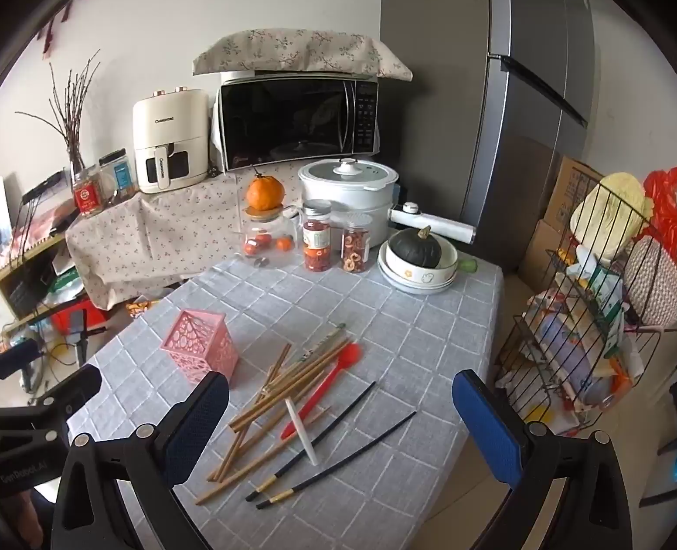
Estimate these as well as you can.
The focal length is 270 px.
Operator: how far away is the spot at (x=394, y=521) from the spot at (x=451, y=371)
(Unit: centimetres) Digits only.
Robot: 25.2
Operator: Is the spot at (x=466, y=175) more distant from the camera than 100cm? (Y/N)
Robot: N
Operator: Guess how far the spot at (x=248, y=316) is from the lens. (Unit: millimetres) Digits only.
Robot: 476
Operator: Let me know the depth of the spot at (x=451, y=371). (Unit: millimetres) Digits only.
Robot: 388
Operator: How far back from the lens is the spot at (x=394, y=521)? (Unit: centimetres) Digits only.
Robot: 21.0
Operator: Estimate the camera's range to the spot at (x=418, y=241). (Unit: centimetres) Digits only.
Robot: 49.9
